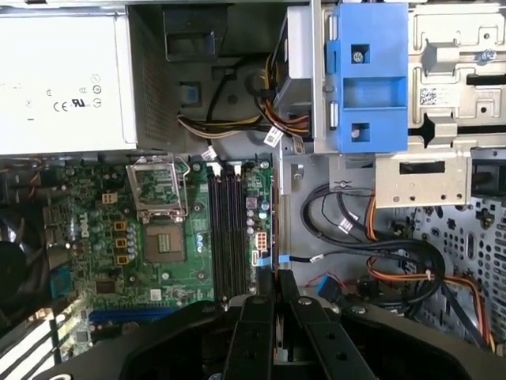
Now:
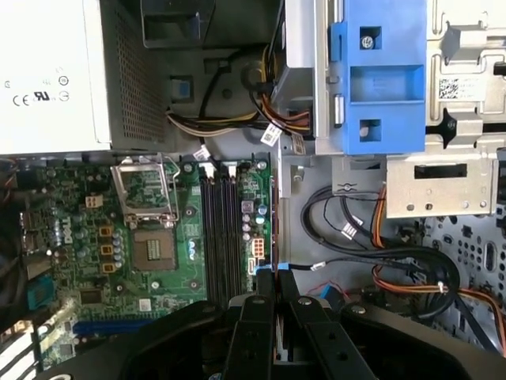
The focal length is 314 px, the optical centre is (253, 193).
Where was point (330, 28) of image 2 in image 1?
[326, 45]
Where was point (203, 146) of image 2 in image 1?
[210, 147]
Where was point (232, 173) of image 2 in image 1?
[238, 172]
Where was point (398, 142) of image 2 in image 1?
[384, 142]
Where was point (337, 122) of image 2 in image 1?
[332, 125]
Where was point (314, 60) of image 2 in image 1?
[312, 72]
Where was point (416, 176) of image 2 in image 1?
[401, 172]
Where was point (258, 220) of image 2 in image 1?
[261, 215]
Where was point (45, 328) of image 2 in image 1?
[63, 317]
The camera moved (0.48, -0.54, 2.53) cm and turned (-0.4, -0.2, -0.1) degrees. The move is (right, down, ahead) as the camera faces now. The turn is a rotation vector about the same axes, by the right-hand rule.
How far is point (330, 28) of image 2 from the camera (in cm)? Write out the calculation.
Match in image 1: (326, 45)
Lens distortion: small
Without the rotation = (326, 45) rotated by (0.4, 0.2, 0.1) degrees = (328, 42)
Disparity in y = 42 - 28 = 14 px
Pixels from centre = 42 - 193 = -151 px
Depth = (focal length × move down - pixels from centre × move ahead) / disparity = (314 × (-0.54) - (-151) × 2.53) / 14 = (-169.56 - (-382.03)) / 14 = 212.47 / 14 = 15.2 cm
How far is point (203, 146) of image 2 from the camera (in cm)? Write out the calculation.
Match in image 1: (210, 147)
Lens distortion: small
Without the rotation = (210, 147) rotated by (0.4, 0.2, 0.1) degrees = (211, 145)
Disparity in x = 211 - 203 = 8 px, too small to triangulate
Depth ≈ 30.0 cm
